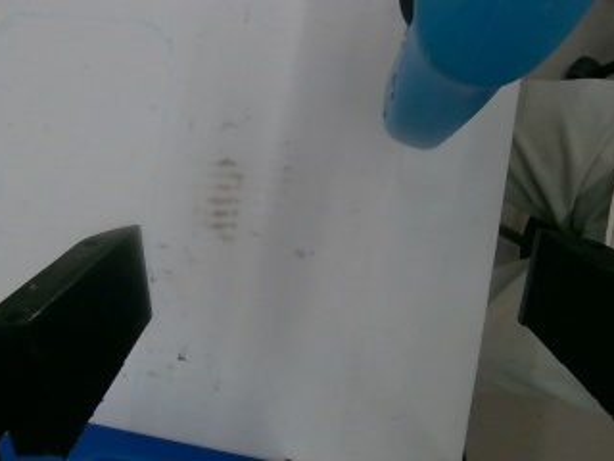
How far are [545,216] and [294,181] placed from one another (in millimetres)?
355

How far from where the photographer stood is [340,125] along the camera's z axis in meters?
0.362

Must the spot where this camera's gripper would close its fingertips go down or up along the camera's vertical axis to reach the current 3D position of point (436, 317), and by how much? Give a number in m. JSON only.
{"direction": "down", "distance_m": 0.067}

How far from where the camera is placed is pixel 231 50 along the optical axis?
36.7 cm

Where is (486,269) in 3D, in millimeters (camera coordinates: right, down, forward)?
(152, 33, 358)

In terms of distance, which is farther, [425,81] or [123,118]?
[123,118]

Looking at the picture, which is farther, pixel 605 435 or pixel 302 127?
pixel 605 435

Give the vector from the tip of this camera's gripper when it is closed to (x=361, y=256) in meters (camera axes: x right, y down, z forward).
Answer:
(0.041, 0.015, 0.249)

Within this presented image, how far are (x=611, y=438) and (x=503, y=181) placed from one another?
100.6 cm

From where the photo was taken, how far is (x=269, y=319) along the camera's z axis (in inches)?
14.52

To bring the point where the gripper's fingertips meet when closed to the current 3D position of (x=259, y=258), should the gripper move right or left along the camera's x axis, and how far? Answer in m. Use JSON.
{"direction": "left", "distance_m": 0.047}

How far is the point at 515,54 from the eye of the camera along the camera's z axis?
0.124 metres

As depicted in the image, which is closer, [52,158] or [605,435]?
[52,158]

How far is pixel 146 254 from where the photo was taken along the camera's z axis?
0.375 meters

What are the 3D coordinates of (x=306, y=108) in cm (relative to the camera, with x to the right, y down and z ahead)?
(-0.1, -10.6, 36.3)

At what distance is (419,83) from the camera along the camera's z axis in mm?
161

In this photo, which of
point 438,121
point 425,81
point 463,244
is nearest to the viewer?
point 425,81

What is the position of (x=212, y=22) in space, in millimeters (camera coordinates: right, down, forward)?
(-85, -186, 367)

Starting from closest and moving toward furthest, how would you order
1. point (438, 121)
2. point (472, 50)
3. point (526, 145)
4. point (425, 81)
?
point (472, 50)
point (425, 81)
point (438, 121)
point (526, 145)

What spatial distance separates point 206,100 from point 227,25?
6.9 centimetres

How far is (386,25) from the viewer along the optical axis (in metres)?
0.359

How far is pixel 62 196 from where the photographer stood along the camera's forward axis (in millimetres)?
379

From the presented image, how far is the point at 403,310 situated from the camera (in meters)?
0.362

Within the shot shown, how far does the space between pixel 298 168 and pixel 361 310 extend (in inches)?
5.33

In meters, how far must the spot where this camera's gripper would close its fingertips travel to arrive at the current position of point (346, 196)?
0.254

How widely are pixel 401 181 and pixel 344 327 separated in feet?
0.445

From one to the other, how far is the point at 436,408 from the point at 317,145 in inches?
9.83
